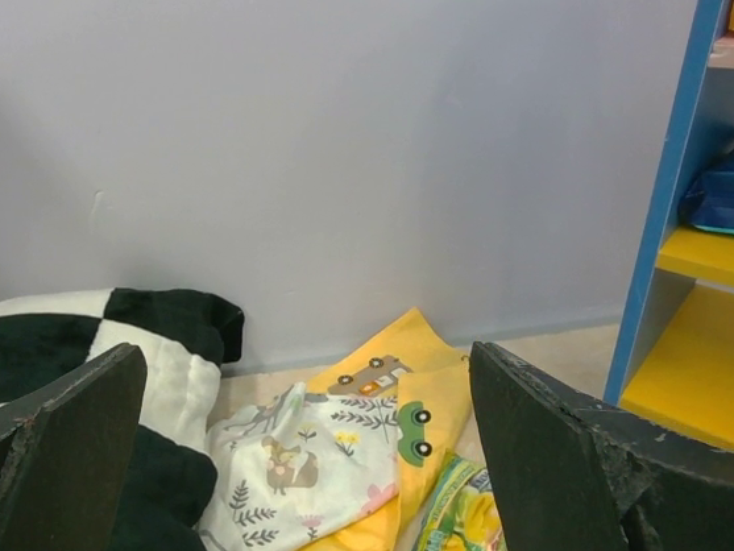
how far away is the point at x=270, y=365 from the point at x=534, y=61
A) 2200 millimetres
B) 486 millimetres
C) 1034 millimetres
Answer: B
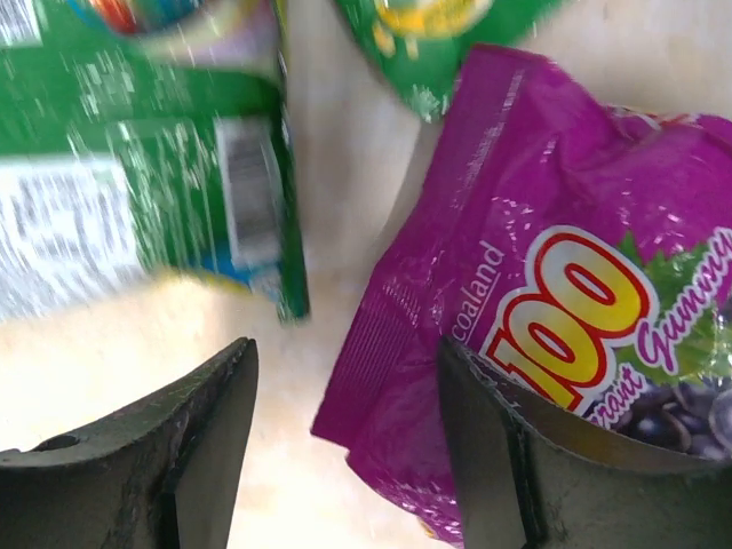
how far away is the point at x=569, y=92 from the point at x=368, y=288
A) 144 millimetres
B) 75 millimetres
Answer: B
